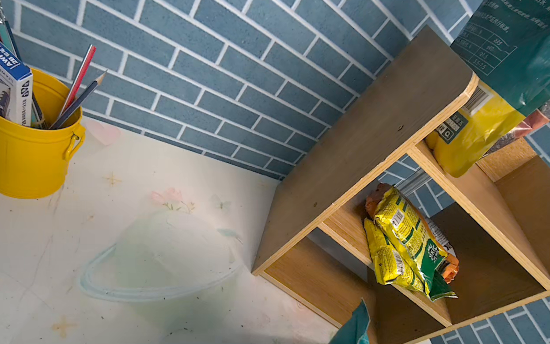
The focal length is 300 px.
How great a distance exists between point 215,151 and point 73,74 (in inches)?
10.76

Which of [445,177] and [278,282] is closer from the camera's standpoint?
[445,177]

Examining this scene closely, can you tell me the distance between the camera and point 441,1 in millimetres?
550

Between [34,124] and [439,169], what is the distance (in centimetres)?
47.3

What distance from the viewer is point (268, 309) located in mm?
493

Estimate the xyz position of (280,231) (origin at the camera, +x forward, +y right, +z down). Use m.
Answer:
(0.524, 0.009, 0.103)

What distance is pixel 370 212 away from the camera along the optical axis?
49.2 centimetres

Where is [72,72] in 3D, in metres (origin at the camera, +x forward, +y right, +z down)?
(0.472, -0.310, -0.138)

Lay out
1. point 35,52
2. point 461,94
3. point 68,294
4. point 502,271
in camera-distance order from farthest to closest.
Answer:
point 502,271, point 35,52, point 68,294, point 461,94

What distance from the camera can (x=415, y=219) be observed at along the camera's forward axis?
474mm

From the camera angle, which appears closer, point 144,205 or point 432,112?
point 432,112

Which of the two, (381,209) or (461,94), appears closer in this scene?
(461,94)

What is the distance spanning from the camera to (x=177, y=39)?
48.0 centimetres

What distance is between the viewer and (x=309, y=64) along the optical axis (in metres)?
0.570

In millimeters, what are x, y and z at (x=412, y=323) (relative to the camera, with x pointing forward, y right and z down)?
(551, 268, 278)

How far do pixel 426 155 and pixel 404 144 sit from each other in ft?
0.098

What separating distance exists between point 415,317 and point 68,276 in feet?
1.930

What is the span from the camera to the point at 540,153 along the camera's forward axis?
0.737 m

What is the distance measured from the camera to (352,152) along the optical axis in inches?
18.14

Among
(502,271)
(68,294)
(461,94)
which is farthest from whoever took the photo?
(502,271)

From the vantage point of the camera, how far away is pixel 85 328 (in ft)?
1.049

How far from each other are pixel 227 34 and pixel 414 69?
287 mm
